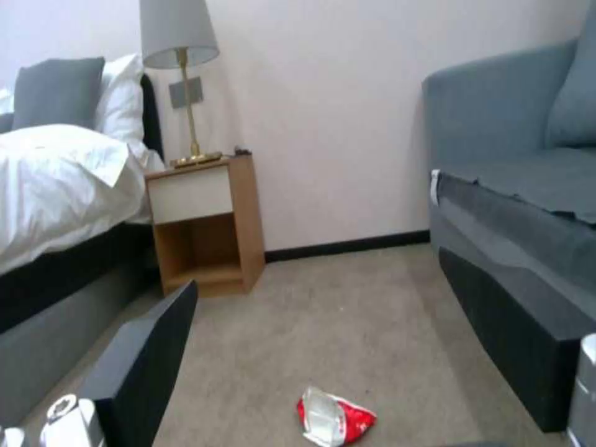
### What is the distance between the point at (154,379) and the packet at pixel (334,421), measured point to point, in centimetres? Number only.
57.8

### Range to the packet at pixel (334,421), in centimetres? Number only.
59.6

### What is the direct line distance between the point at (364,29) and the point at (18,92), in centimetres? Number only.
148.9

### Would the point at (128,334) be more than 4 centimetres from the camera in this shot?
Yes

### What's the range from the camera to the point at (154,379), in centimetres? Number only.
9.3

